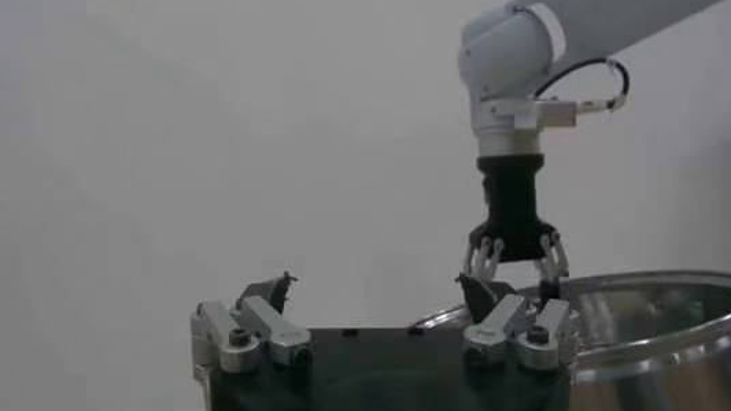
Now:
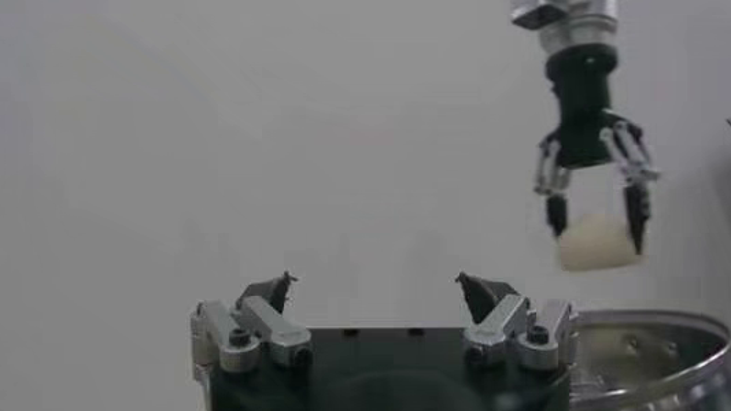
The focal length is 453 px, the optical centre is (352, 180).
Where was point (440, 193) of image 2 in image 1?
[461, 162]
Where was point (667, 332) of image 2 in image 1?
[692, 291]
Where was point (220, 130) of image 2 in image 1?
[240, 103]
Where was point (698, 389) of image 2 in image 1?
[725, 340]
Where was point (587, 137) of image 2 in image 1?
moved
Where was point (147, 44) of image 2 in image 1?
[166, 18]
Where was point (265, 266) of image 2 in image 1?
[288, 235]
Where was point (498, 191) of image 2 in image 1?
hidden
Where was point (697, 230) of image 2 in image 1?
[723, 196]
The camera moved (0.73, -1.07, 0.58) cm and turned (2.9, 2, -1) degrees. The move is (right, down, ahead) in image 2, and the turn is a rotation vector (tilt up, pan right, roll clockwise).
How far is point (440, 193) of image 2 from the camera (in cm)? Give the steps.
Same point in image 1: (461, 162)
Lens distortion: small
Without the rotation = (461, 162) rotated by (-2.9, -2, 1) degrees = (444, 187)
Parallax in y = 187 - 193 = -6 px, too small to triangulate
Depth by eye ≈ 74.7 cm
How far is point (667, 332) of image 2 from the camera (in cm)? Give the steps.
Same point in image 1: (692, 291)
Lens distortion: small
Without the rotation = (692, 291) rotated by (-2.9, -2, 1) degrees = (670, 318)
Parallax in y = 318 - 332 = -14 px
Pixels from centre = 318 - 180 = 138 px
Depth = (focal length × move down - pixels from centre × move ahead) / parallax = (453 × (-1.07) - 138 × 0.58) / (-14) = (-484.71 - 80.04) / (-14) = -564.75 / (-14) = 40.3 cm
